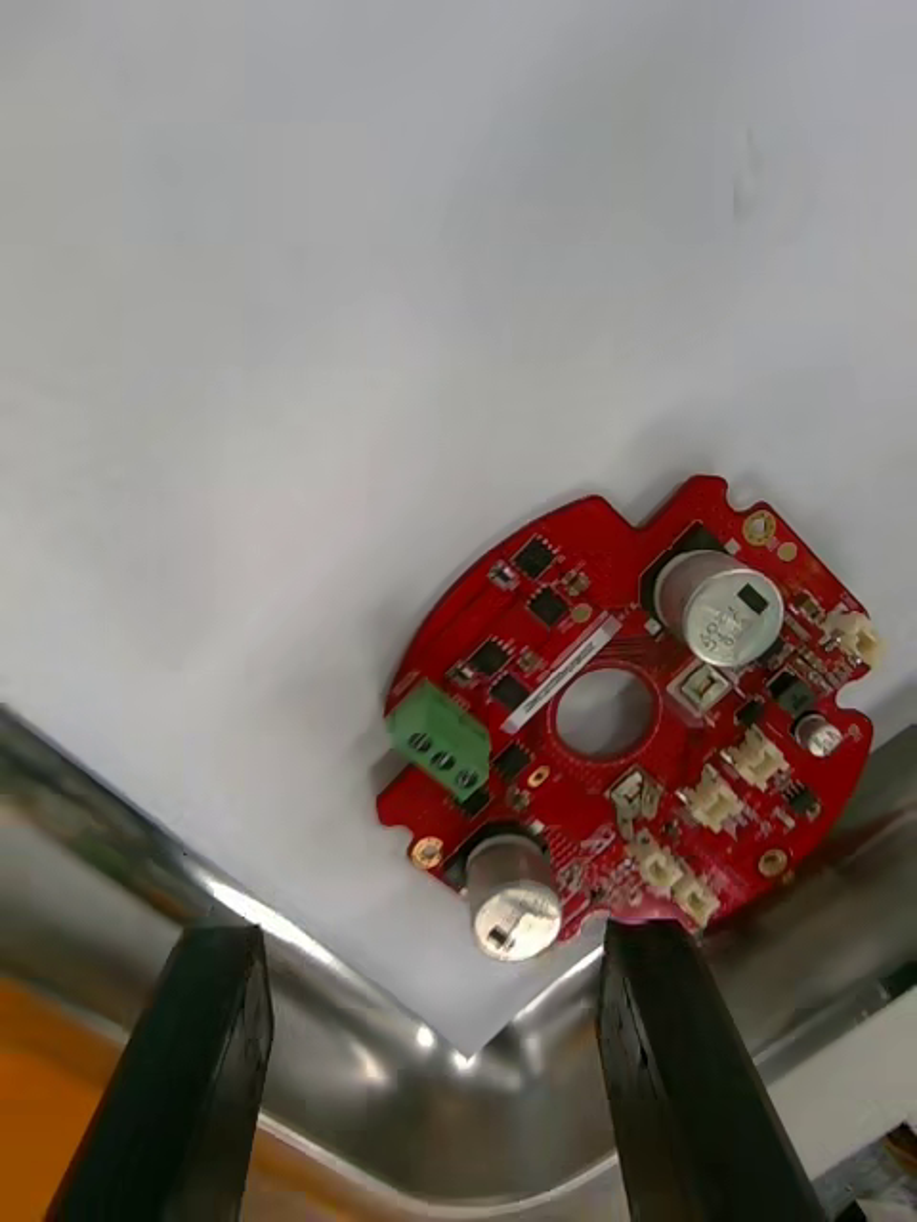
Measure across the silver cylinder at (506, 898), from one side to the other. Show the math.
Real size ~ 1.5 cm
Edge pixels: (470, 905), (556, 890)
Size in pixels = sqrt((556 - 470)**2 + (905 - 890)**2) = 87 px
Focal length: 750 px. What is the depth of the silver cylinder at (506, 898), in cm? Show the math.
Distance = focal length * real size / size in pixels = 750 * 1.5 / 87 = 12.9 cm
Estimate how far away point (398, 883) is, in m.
0.151
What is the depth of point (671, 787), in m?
0.142
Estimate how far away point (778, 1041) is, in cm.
14.6
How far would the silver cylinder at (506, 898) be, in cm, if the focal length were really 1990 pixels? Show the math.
Distance = focal length * real size / size in pixels = 1990 * 1.5 / 87 = 34.3 cm
